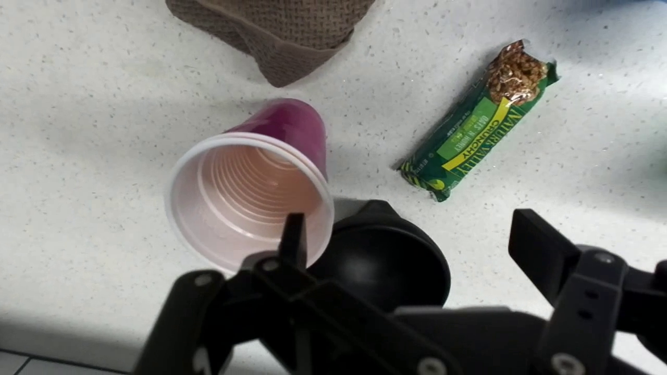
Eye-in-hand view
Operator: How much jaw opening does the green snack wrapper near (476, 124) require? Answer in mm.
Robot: 42 millimeters.
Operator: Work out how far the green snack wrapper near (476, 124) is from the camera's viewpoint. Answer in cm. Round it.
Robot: 27 centimeters.
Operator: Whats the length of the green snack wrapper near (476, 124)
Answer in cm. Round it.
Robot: 13 centimeters.
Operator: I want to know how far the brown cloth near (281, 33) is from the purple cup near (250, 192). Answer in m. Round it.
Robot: 0.10 meters.
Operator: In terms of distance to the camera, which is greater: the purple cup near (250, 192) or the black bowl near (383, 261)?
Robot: The black bowl.
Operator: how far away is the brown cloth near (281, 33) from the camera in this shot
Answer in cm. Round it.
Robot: 24 centimeters.
